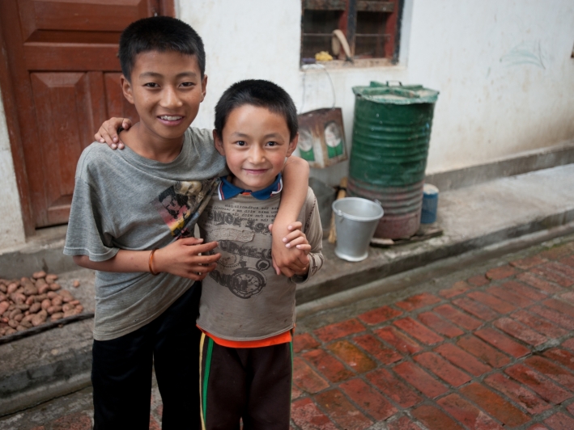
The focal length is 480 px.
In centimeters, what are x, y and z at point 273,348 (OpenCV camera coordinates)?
(-5, 49, 172)

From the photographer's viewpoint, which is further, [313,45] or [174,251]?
[313,45]

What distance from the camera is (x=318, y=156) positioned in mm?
4099

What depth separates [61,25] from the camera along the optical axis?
9.93 feet

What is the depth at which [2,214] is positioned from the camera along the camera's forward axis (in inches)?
122

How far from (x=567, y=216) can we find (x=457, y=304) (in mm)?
2361

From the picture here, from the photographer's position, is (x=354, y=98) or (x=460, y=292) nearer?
(x=460, y=292)

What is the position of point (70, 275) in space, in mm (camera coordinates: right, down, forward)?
(-1542, 429, 3354)

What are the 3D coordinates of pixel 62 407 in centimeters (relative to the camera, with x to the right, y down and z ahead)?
(-118, 102, 249)

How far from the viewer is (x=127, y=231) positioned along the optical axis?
5.12ft

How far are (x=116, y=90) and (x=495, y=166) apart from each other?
4454 millimetres

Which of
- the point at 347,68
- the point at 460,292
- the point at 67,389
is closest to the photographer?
the point at 67,389

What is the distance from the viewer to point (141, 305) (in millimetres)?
1649

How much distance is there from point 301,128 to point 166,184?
8.44 feet

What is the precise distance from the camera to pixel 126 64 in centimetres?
147

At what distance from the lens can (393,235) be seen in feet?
13.7

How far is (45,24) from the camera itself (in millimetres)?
2977

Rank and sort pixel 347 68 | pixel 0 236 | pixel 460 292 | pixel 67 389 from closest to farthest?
pixel 67 389, pixel 0 236, pixel 460 292, pixel 347 68

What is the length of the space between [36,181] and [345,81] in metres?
2.71

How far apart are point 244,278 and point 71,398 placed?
1.59 meters

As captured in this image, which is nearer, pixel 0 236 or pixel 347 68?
pixel 0 236

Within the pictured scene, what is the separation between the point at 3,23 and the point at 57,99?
20.6 inches

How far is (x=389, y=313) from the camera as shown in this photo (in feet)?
11.2
